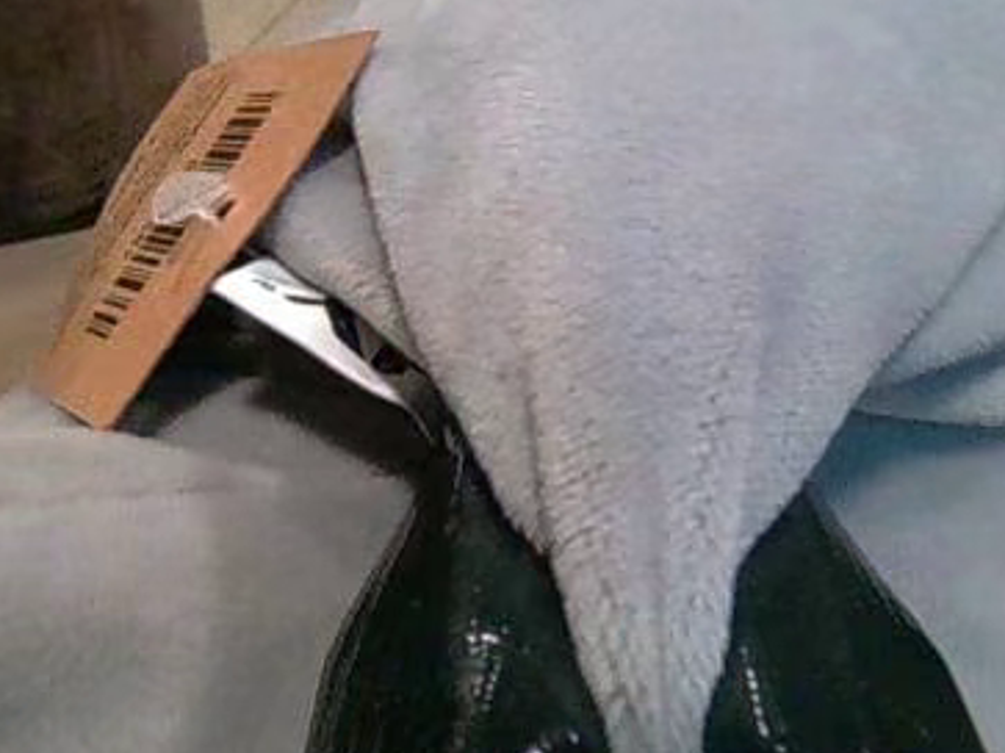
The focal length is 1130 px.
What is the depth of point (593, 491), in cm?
6.7
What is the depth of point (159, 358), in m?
0.119
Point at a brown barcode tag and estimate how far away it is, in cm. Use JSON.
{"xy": [236, 131], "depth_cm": 12.8}
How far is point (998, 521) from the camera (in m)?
0.118
